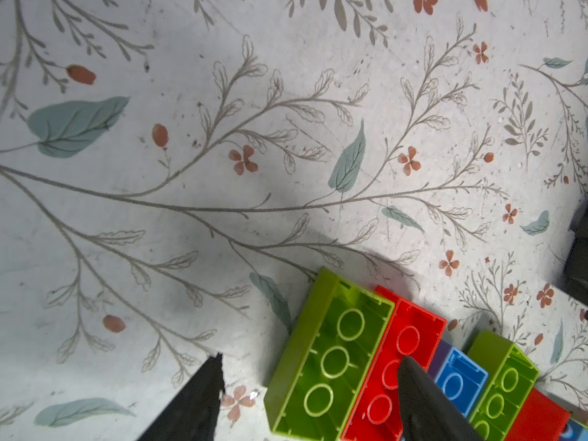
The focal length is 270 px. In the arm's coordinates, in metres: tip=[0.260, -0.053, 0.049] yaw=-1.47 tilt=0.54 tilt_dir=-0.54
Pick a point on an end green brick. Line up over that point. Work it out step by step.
End green brick: pixel (323, 361)
Spot straight below the gripper: (292, 344)
Gap right in the image ≈ 0.013 m
Gap up in the image ≈ -0.008 m
Image right, in the arm's axes = (cos(yaw), sin(yaw)) = (cos(-1.47), sin(-1.47)) = (0.101, -0.995)
Image up, in the arm's axes = (-sin(yaw), cos(yaw)) = (0.995, 0.101)
Move = gap right × image right + gap up × image up = 0.013 × (0.101, -0.995) + (-0.008) × (0.995, 0.101) = (-0.007, -0.014) m
Target = tip + move = (0.260, -0.053) + (-0.007, -0.014) = (0.253, -0.067) m
Length of the move = √((-0.007)² + (-0.014)²) = 0.016 m
Lined up to begin with (within 0.02 m)? 0.016 < 0.02, so yes
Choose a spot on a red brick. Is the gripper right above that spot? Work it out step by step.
Red brick: pixel (415, 332)
Spot straight below the gripper: (292, 344)
Gap right in the image ≈ 0.058 m
Gap up in the image ≈ -0.001 m
Image right, in the arm's axes = (cos(yaw), sin(yaw)) = (cos(-1.47), sin(-1.47)) = (0.101, -0.995)
Image up, in the arm's axes = (-sin(yaw), cos(yaw)) = (0.995, 0.101)
Move = gap right × image right + gap up × image up = 0.058 × (0.101, -0.995) + (-0.001) × (0.995, 0.101) = (0.005, -0.058) m
Target = tip + move = (0.260, -0.053) + (0.005, -0.058) = (0.265, -0.111) m
Length of the move = √(0.005² + (-0.058)²) = 0.058 m
Lined up (within 0.02 m)? 0.058 ≥ 0.02, so no
